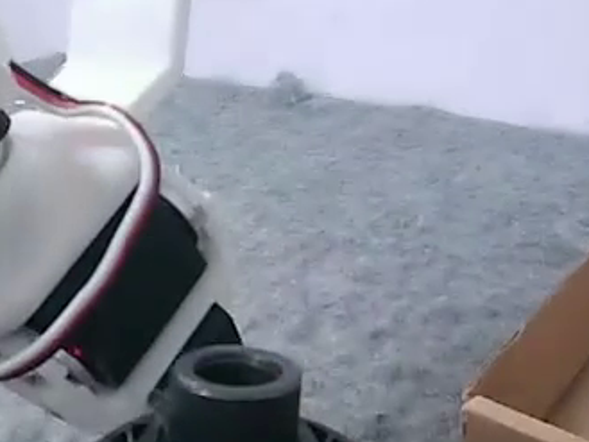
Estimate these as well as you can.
What's the depth of point <360, 308> in this frame (millimetres)? Answer: approx. 303 millimeters
What's the depth of point <539, 399> in this frame (millimetres)? Answer: approx. 232 millimeters
Compared with point <56, 262>, is point <403, 174> farther from the camera? Reply YES or NO. Answer: YES
So how far away from us is point <550, 197> in this picture (millimetres)? Answer: approx. 379 millimeters
How distant is point <539, 399> from point <8, 242> (millimetres)? Answer: approx. 158 millimeters
Quick one: depth of point <8, 242> (millimetres)? Answer: approx. 142 millimeters
Estimate the camera's range to point <299, 231>. Answer in millimetres. Answer: approx. 367 millimeters
